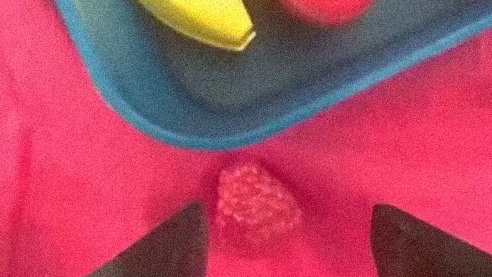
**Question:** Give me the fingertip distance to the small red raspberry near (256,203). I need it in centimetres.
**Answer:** 2.2

